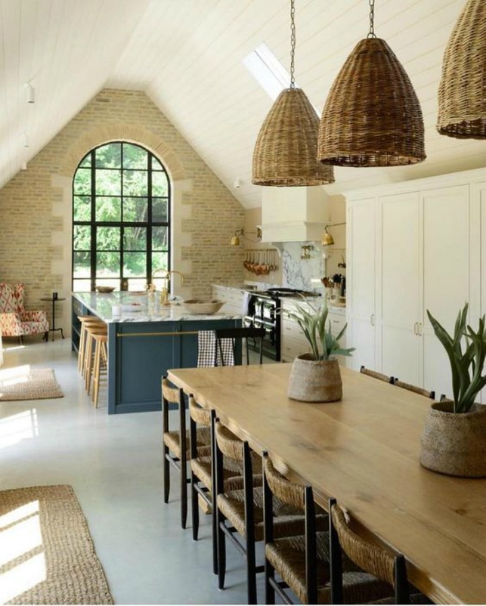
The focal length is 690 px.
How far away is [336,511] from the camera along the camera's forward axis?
2.04 m

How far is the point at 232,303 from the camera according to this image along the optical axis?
11992 millimetres

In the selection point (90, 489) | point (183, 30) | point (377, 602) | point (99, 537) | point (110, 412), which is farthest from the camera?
point (183, 30)

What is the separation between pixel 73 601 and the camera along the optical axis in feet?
10.1

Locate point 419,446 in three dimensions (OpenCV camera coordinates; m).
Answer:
(0.70, 0.57, 2.72)

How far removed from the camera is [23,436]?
5938 mm

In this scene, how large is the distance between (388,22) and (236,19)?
2382 millimetres

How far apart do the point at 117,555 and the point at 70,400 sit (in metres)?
3.90

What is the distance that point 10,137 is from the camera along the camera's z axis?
7586mm

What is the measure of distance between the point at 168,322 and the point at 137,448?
1.68 meters

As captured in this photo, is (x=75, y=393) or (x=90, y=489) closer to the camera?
(x=90, y=489)

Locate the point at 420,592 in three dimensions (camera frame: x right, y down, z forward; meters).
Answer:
(0.59, 0.96, 2.29)

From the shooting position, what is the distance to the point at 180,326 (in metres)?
7.04

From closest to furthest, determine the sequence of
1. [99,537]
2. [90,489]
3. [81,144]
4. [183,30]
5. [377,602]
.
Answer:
[377,602] → [99,537] → [90,489] → [183,30] → [81,144]

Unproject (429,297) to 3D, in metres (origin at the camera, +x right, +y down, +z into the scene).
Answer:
(1.70, -0.05, 6.31)

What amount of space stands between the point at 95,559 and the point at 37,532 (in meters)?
0.51

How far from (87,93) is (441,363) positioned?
6934 millimetres

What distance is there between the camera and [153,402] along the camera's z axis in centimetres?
689

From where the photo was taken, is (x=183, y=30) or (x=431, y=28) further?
(x=183, y=30)

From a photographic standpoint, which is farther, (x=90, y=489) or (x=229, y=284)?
(x=229, y=284)

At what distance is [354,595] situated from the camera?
7.48 feet

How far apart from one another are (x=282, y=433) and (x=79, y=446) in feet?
10.3

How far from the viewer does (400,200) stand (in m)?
6.65
